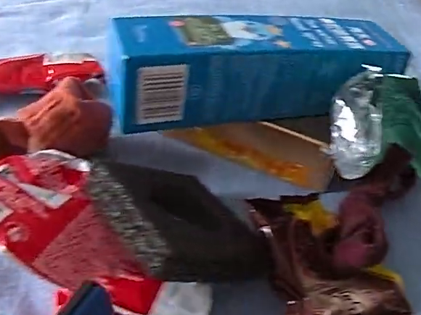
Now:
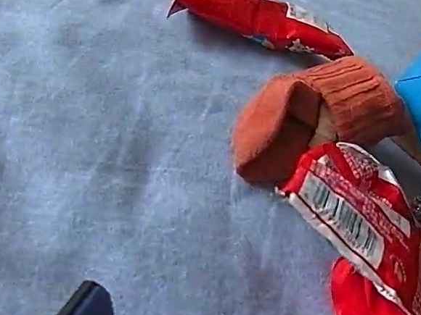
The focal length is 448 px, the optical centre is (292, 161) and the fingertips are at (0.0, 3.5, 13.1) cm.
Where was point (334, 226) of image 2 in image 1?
out of view
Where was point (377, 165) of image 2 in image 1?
[67, 160]
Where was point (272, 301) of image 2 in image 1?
[11, 290]
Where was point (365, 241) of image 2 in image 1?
out of view
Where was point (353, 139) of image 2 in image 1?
[53, 146]
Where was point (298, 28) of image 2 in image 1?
[55, 70]
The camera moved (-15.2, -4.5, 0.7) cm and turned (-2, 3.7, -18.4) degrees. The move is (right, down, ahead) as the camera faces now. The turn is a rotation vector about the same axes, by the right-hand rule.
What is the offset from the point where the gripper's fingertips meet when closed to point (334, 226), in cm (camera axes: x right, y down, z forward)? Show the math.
In image 1: out of view, so can't triangulate
Depth ≈ 12.4 cm
Right of the camera = (x − centre x) × depth / focal length = (334 − 292) × 12.4 / 448 = 1.2 cm
Down from the camera = (y − centre y) × depth / focal length = (226 − 161) × 12.4 / 448 = 1.8 cm
From the fingertips = (right, down, depth) − fingertips = (1.2, 1.8, 12.4) − (0.0, 3.5, 13.1) = (1.2, -1.7, -0.7) cm
Between the fingers? maybe
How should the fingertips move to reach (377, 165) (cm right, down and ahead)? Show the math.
In image 1: (67, 160)
Lens distortion: too large to triangulate
Depth ≈ 17.5 cm
Right of the camera = (x − centre x) × depth / focal length = (377 − 292) × 17.5 / 448 = 3.3 cm
Down from the camera = (y − centre y) × depth / focal length = (165 − 161) × 17.5 / 448 = 0.2 cm
From the fingertips = (right, down, depth) − fingertips = (3.3, 0.2, 17.5) − (0.0, 3.5, 13.1) = (3.3, -3.3, 4.4) cm
Between the fingers? no
